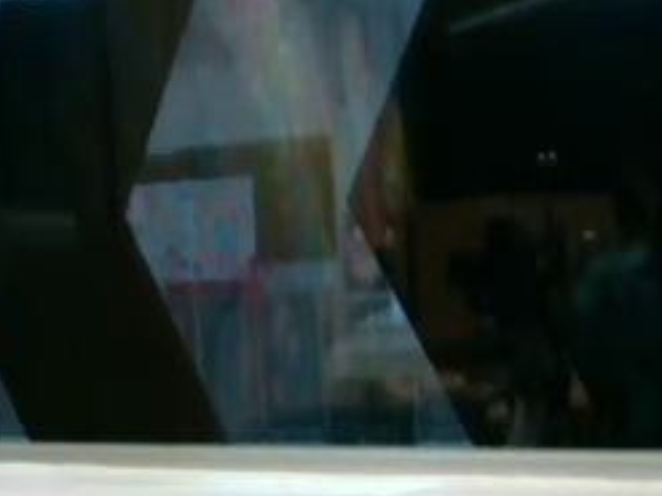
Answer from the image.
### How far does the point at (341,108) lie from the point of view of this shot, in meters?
0.747 meters.

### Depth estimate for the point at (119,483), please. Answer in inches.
30.0 inches.

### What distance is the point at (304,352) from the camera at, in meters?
0.762 meters.

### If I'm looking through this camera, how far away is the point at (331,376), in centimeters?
75.8 centimeters.

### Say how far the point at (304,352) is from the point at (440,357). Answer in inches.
4.6 inches.

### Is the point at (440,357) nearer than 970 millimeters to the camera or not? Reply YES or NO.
YES.

